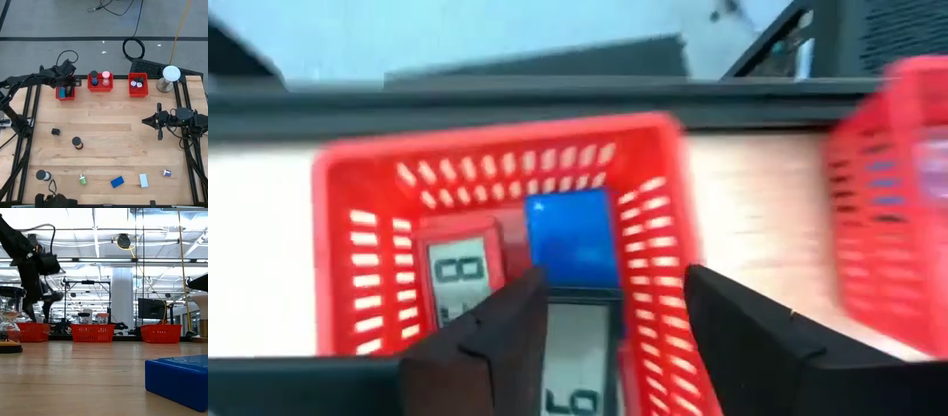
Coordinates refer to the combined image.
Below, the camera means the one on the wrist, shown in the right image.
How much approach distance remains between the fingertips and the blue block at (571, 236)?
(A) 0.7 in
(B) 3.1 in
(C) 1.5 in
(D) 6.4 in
C
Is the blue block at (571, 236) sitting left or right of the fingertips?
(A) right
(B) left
B
